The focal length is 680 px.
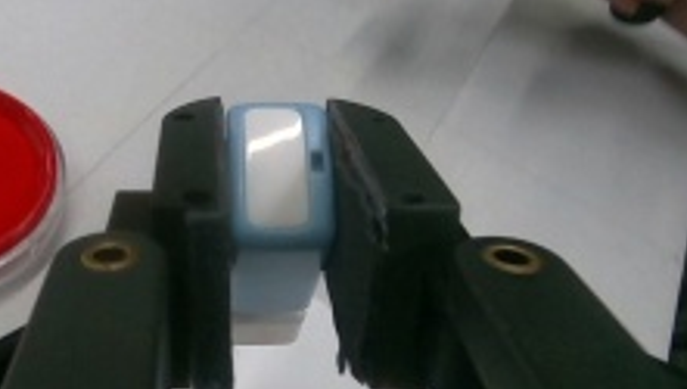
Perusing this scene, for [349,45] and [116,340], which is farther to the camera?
[349,45]

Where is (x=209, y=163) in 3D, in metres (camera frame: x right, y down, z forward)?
(-0.019, -0.004, 0.093)

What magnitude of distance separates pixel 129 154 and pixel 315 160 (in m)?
0.145

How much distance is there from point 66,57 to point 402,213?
0.684 feet

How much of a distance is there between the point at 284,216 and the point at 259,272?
0.011 m

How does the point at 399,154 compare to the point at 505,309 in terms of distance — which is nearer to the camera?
the point at 505,309

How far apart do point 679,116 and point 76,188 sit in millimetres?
283

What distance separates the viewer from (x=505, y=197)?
0.914 feet

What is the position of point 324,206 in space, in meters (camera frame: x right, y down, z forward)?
(-0.003, 0.002, 0.102)

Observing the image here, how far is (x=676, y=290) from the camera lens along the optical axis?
0.278m

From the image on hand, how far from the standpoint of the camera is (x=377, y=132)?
0.104 meters

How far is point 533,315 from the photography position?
7.2 centimetres

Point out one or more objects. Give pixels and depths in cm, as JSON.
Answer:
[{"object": "blue stamp", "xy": [278, 194], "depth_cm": 10.1}]

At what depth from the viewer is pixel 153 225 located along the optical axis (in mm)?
84

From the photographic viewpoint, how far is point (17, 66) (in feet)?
0.781

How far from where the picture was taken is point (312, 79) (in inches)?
11.29

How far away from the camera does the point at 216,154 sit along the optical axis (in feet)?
0.315

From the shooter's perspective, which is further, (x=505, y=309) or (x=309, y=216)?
(x=309, y=216)
